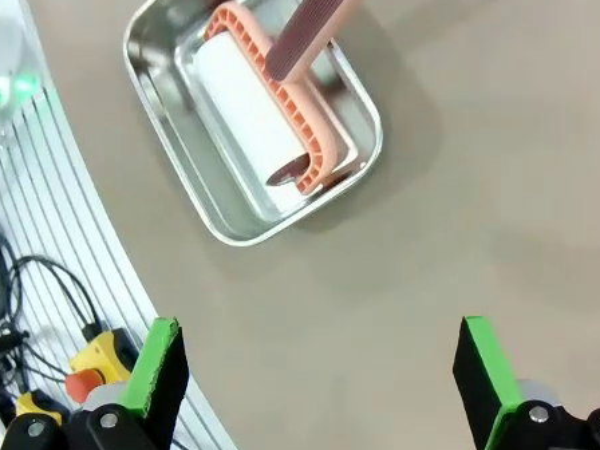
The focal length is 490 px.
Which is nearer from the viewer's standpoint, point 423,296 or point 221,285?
point 423,296

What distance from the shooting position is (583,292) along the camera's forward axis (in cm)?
27.0

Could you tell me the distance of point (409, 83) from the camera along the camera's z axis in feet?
0.98

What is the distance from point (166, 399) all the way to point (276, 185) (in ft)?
0.65

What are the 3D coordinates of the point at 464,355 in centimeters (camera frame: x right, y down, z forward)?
(4.7, 3.8, 13.2)

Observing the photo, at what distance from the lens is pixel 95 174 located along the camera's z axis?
401 millimetres

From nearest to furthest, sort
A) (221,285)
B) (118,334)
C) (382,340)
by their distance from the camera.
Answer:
(382,340) → (221,285) → (118,334)

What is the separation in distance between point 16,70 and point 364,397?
655mm

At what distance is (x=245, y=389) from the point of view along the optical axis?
1.198 ft

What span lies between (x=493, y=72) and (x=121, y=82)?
297 millimetres

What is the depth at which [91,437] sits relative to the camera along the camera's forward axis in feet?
0.31

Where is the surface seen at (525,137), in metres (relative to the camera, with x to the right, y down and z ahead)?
(0.140, -0.054, 0.276)

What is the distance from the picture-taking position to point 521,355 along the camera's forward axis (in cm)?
28.8

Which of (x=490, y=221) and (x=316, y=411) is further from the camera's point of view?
(x=316, y=411)

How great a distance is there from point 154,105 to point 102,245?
13.38 inches

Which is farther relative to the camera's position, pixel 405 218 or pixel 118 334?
pixel 118 334

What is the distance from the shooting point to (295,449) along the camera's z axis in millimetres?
356

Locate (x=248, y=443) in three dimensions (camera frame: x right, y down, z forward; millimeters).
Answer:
(-44, 180, 370)

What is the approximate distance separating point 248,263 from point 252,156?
88mm

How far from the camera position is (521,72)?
0.27m

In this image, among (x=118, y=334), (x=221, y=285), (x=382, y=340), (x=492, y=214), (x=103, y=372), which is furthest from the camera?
(x=118, y=334)

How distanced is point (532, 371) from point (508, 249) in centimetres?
8.5

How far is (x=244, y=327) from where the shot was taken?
1.179ft
